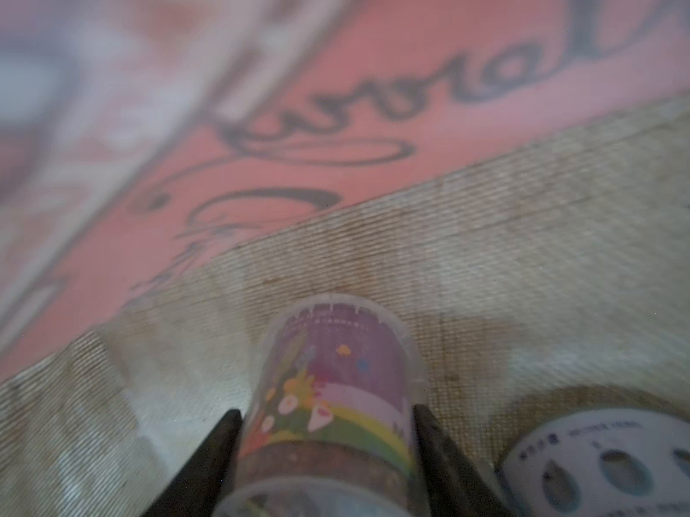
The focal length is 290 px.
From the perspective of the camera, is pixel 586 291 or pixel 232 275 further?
pixel 232 275

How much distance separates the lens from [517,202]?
91 mm

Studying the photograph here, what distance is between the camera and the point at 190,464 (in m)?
0.067

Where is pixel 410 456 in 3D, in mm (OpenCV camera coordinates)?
(16, 47, 75)

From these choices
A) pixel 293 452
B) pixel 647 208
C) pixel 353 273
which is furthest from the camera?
pixel 353 273

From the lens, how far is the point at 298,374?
8.0 centimetres

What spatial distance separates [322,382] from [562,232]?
8.2 cm

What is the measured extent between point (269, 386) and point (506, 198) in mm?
88

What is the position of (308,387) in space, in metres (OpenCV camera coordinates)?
(-0.010, 0.031, 0.075)

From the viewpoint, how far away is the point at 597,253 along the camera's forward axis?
9.2 cm

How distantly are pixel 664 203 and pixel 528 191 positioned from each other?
32mm

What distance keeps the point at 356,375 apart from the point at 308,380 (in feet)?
0.045

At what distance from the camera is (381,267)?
0.116 metres

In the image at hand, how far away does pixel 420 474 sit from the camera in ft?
0.251

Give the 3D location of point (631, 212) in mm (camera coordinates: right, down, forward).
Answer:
(78, -12, 85)

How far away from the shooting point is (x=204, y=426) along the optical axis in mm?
161

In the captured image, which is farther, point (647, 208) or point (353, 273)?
point (353, 273)

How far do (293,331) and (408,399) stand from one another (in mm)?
42

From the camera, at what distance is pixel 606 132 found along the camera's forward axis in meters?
0.079

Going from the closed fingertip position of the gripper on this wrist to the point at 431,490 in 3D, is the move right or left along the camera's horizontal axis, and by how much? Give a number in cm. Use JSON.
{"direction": "right", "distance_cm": 2.8}

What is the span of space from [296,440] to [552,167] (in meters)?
0.094

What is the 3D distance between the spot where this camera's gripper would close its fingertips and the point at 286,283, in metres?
0.053

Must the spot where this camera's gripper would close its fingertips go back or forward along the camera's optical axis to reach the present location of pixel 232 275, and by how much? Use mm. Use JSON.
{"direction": "forward", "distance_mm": 31}

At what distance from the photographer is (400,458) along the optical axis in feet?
0.230

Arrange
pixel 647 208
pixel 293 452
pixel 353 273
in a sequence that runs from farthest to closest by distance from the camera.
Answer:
pixel 353 273 → pixel 647 208 → pixel 293 452

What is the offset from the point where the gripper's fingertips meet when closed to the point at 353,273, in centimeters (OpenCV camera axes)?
(0.9, -4.4, 2.3)

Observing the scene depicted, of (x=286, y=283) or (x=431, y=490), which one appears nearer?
(x=431, y=490)
